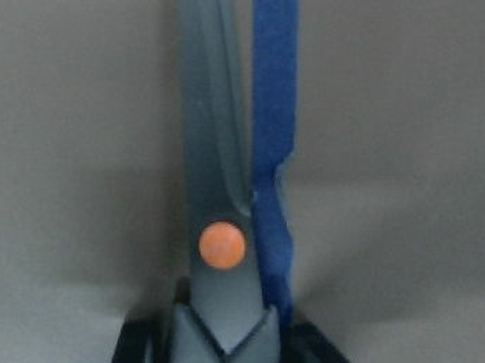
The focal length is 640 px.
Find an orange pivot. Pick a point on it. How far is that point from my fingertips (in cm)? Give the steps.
Where the fingertips would meet: pixel (221, 355), depth ~ 16.0 cm
Orange pivot: pixel (221, 243), depth ~ 14.0 cm
Forward = object depth - fingertip depth = 14.0 - 16.0 = -2.0 cm
Right of the fingertips ~ -0.2 cm
Down from the fingertips ~ -3.2 cm
Straight-line distance = sqrt(forward**2 + right**2 + down**2) = sqrt((-2.0)**2 + (-0.2)**2 + (-3.2)**2) = 3.8 cm
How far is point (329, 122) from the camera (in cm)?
14.2
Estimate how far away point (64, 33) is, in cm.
14.2
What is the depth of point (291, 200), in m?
0.14
